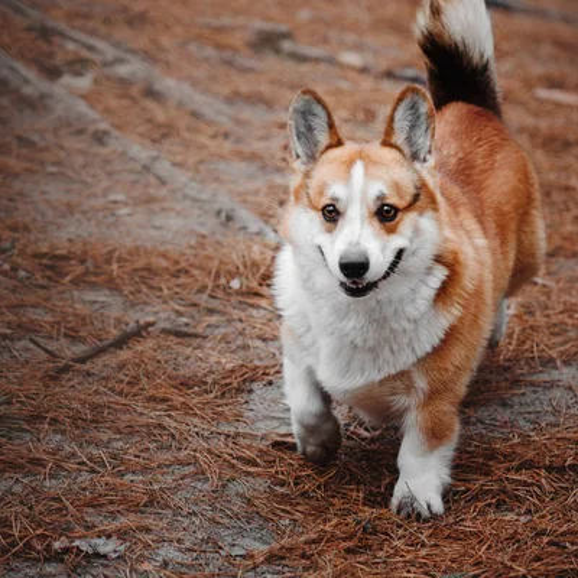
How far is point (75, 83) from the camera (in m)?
5.855
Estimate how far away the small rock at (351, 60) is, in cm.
737.1
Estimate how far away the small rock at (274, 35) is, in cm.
739.5
